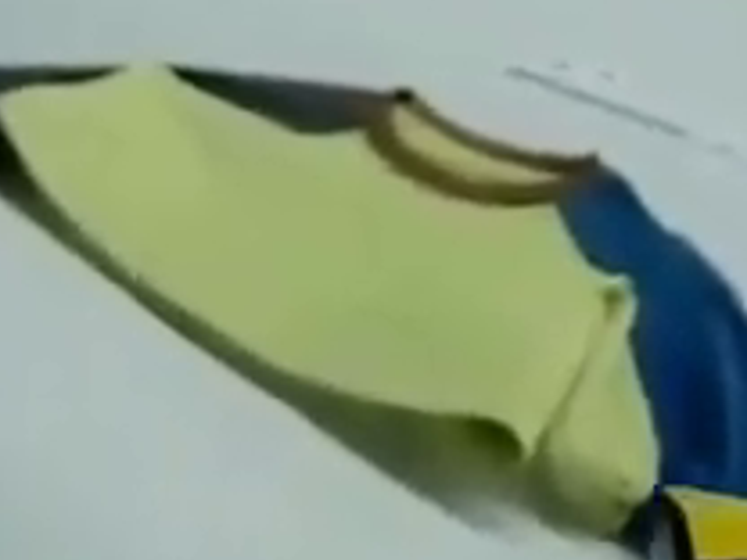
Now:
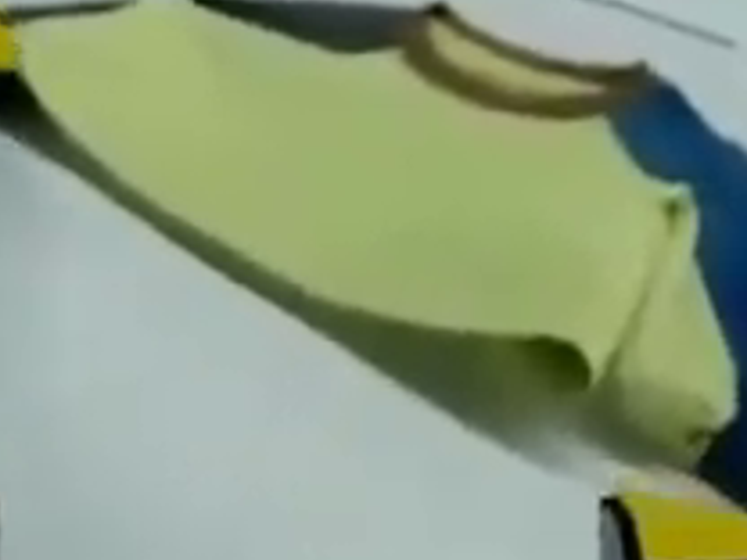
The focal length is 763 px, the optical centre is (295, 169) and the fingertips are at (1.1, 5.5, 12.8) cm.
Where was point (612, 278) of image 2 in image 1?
[549, 362]
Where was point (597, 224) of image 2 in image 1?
[539, 310]
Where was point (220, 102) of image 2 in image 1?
[195, 174]
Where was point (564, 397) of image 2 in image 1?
[502, 469]
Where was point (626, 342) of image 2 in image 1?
[556, 423]
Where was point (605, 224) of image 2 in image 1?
[546, 310]
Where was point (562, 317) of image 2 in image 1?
[497, 398]
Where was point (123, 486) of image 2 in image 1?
[85, 526]
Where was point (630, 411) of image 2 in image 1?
[559, 484]
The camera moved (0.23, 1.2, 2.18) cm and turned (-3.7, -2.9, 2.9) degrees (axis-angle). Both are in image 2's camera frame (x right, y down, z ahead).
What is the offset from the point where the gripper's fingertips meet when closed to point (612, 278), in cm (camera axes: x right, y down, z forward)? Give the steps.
In image 1: (549, 362)
Lens distortion: too large to triangulate
Depth by eye ≈ 22.3 cm
Right of the camera ≈ 10.0 cm
Down from the camera ≈ 3.4 cm
Offset = (right, down, depth) − fingertips = (10.0, 3.4, 22.3) − (1.1, 5.5, 12.8) = (8.9, -2.1, 9.5) cm
If I closed now, would that point be between the fingertips? no
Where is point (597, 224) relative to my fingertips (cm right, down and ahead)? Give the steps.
In image 1: (539, 310)
Lens distortion: too large to triangulate
Depth by eye ≈ 25.9 cm
Right of the camera ≈ 10.9 cm
Down from the camera ≈ 2.0 cm
Offset = (right, down, depth) − fingertips = (10.9, 2.0, 25.9) − (1.1, 5.5, 12.8) = (9.8, -3.5, 13.1) cm
If I closed now, would that point be between the fingertips? no
